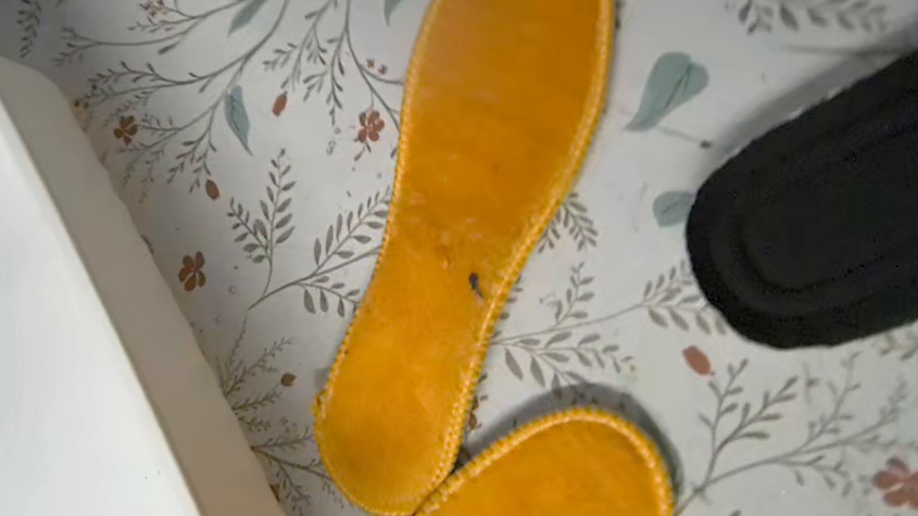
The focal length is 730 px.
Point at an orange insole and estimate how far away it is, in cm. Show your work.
Pixel: (514, 41)
Edges: (397, 170), (546, 222)
Size in the image = sqrt((546 - 397)^2 + (222 - 170)^2) = 158 px
Physical size ≈ 6.4 cm
Distance = focal length * physical size / size in the image = 730 * 6.4 / 158 = 29.6 cm
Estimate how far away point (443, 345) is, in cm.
28.0
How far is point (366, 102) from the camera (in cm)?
31.6
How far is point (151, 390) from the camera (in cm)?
28.5
